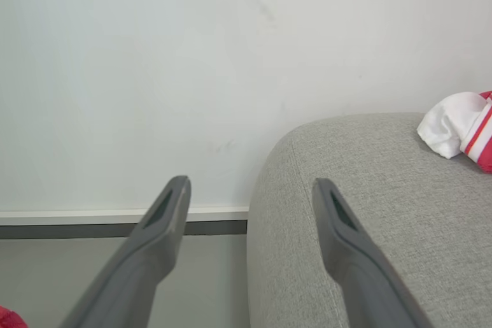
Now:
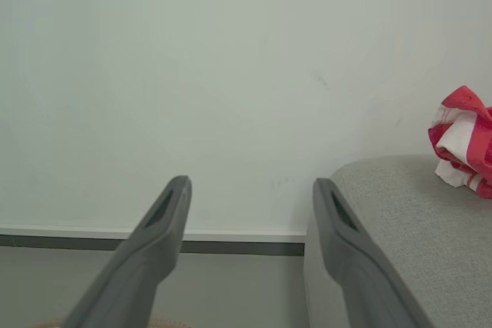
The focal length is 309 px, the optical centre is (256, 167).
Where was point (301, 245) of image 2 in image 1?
[244, 222]
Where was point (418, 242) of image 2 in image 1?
[401, 249]
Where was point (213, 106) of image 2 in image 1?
[118, 45]
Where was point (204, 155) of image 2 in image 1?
[114, 115]
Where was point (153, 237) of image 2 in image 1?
on the gripper
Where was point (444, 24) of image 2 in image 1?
out of view
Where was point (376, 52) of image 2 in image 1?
out of view
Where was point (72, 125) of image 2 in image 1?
out of view
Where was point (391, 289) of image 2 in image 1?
on the gripper
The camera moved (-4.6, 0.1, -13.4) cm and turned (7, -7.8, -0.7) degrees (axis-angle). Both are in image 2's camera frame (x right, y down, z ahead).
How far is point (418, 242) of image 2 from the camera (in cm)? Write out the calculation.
Match in image 1: (401, 249)
Lens distortion: small
With the camera's turn undone = (401, 249) rotated by (-7, 7.8, 0.7) degrees = (463, 302)
Disparity in y = 302 - 242 = 60 px
Pixels from centre = 302 - 167 = 135 px
Depth = (focal length * move down - pixels from centre * move ahead) / disparity = (309 * 0.1 - 135 * (-13.4)) / 60 = (30.9 - (-1809)) / 60 = 1839.9 / 60 = 30.7 cm
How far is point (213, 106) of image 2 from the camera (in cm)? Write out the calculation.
Match in image 1: (118, 45)
Lens distortion: small
With the camera's turn undone = (118, 45) rotated by (-7, 7.8, 0.7) degrees = (171, 90)
Disparity in x = 171 - 213 = -42 px
Pixels from centre = 171 - 256 = -85 px
Depth = (focal length * move right - pixels from centre * move ahead) / disparity = (309 * (-4.6) - (-85) * (-13.4)) / (-42) = (-1421.4 - 1139) / (-42) = -2560.4 / (-42) = 61.0 cm
